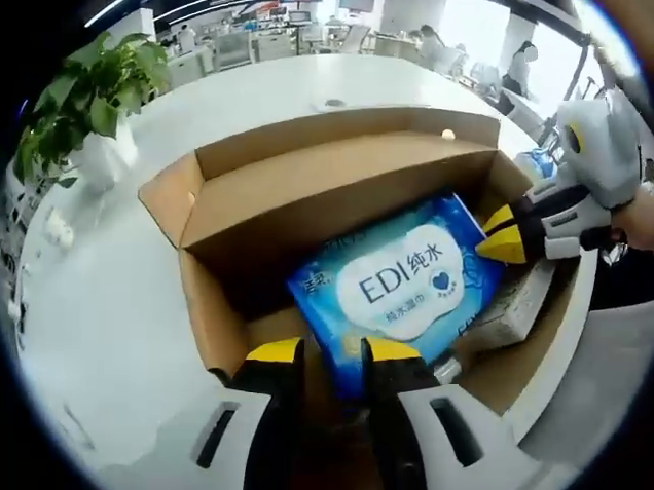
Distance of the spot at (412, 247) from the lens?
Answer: 0.160 m
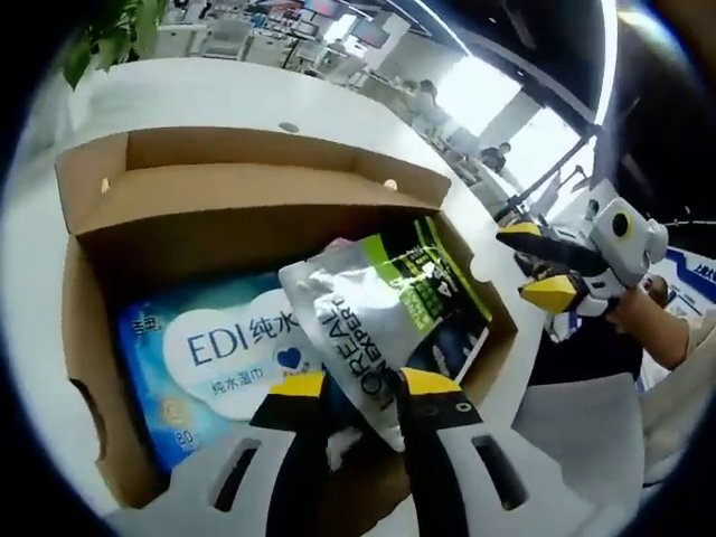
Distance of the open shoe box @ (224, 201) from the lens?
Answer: 0.102 m
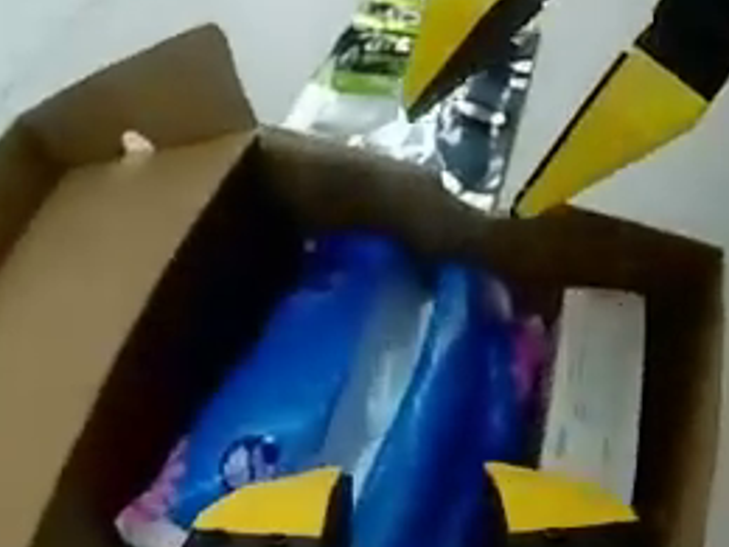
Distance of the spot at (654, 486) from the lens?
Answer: 0.148 m
